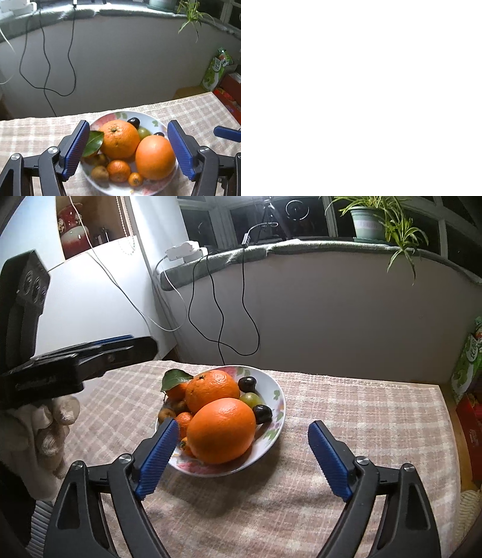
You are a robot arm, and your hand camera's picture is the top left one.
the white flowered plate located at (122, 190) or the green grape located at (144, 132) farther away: The green grape
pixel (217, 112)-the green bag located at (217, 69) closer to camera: Pixel (217, 112)
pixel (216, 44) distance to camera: 67.2 cm
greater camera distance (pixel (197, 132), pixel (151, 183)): Pixel (197, 132)
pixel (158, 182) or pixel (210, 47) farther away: Pixel (210, 47)
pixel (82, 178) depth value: 21.6 cm
